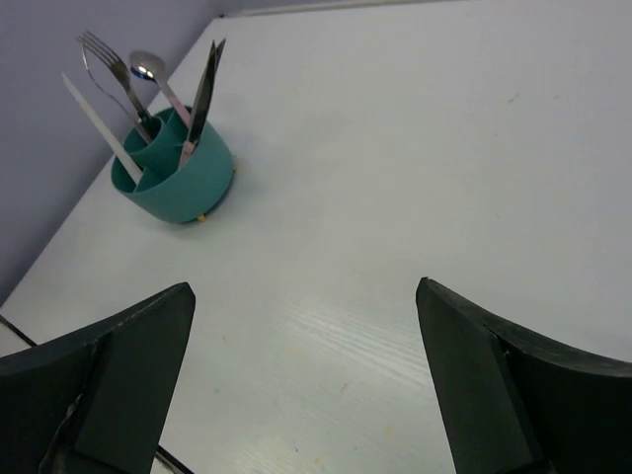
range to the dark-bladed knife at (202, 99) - 43.5 cm
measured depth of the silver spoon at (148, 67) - 52.7 cm
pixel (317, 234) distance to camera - 46.1 cm
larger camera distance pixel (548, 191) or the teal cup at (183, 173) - the teal cup at (183, 173)
